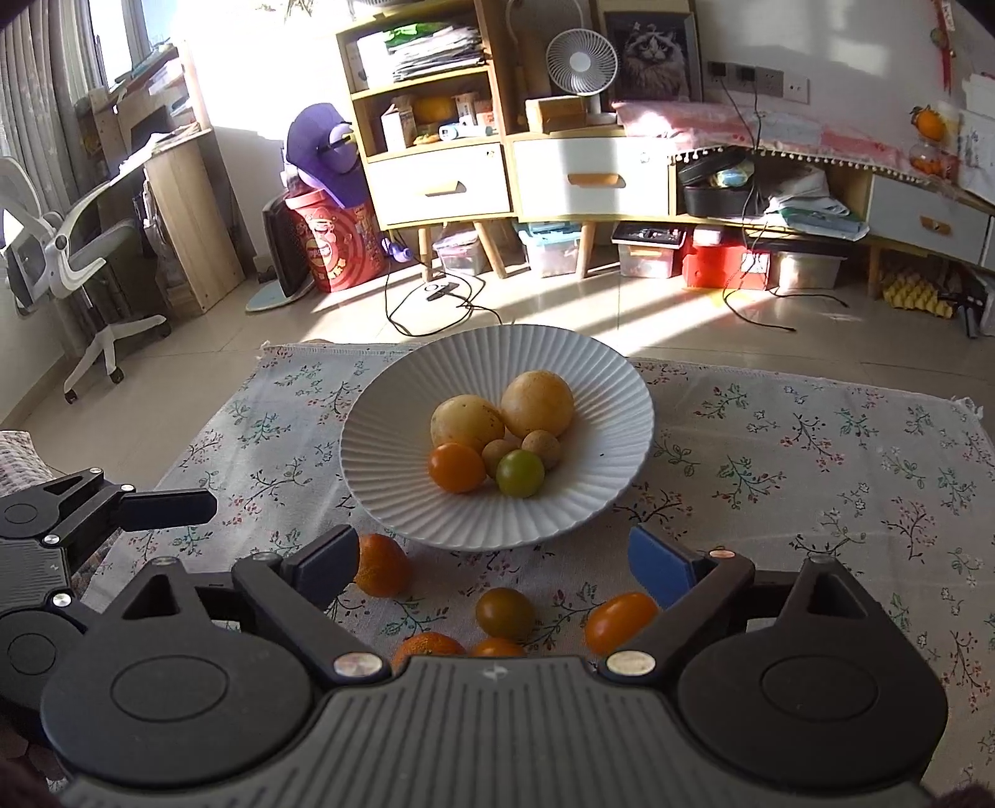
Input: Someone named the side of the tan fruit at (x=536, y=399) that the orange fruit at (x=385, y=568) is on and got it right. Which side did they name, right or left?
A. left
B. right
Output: A
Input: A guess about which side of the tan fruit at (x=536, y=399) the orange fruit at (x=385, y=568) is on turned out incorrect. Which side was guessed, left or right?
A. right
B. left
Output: A
